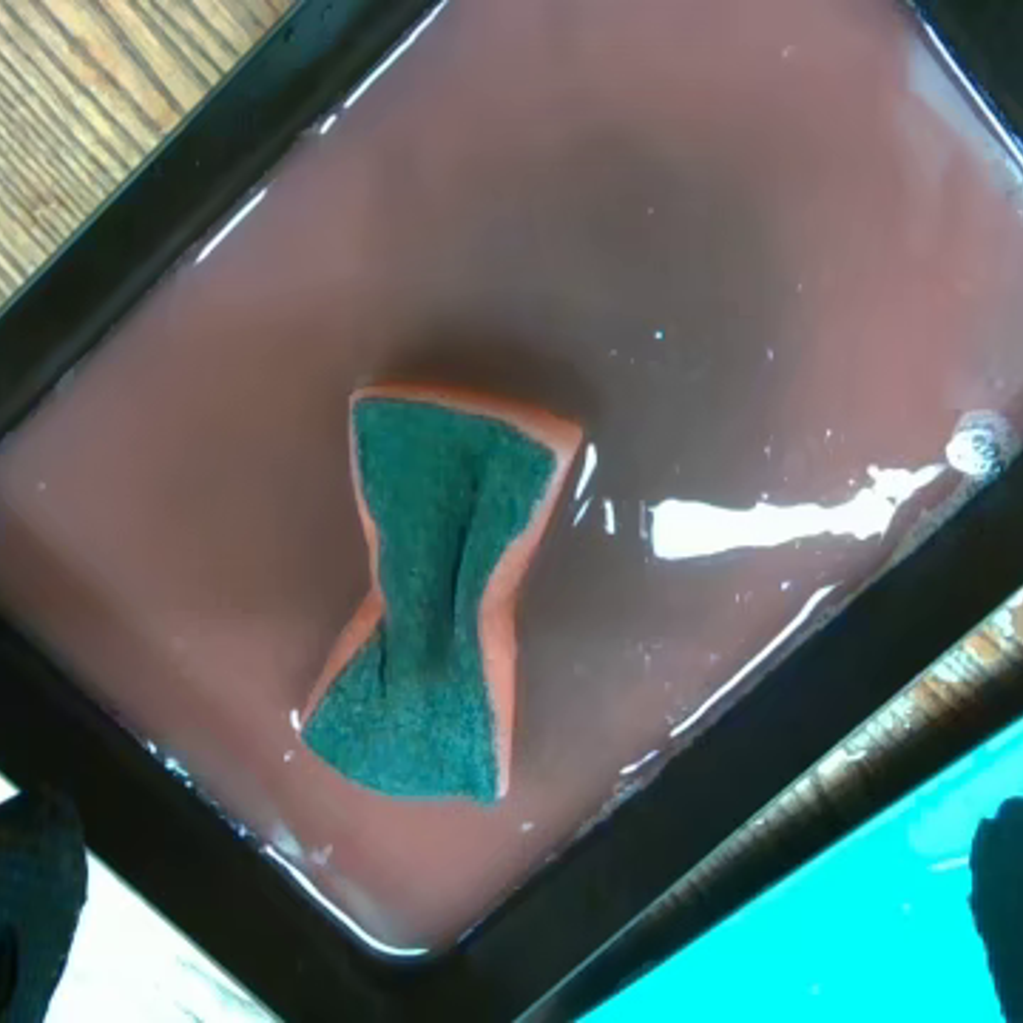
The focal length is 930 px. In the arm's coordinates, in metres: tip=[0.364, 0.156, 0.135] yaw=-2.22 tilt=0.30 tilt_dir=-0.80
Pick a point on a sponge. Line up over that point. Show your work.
Sponge: pixel (461, 456)
Spot straight below the gripper: (505, 585)
Error right in the image ~ -0.010 m
Error up in the image ~ 0.029 m
Image right, in the arm's axes = (cos(yaw), sin(yaw)) = (cos(-2.22), sin(-2.22)) = (-0.605, -0.797)
Image up, in the arm's axes = (-sin(yaw), cos(yaw)) = (0.797, -0.605)
Move = error right * image right + error up * image up = -0.010 * (-0.605, -0.797) + 0.029 * (0.797, -0.605) = (0.029, -0.010) m
Goal = tip + move = (0.364, 0.156) + (0.029, -0.010) = (0.393, 0.146) m
Length of the move = sqrt(0.029**2 + (-0.010)**2) = 0.031 m
Lined up to begin with (within 0.02 m)? 0.031 >= 0.02, so no
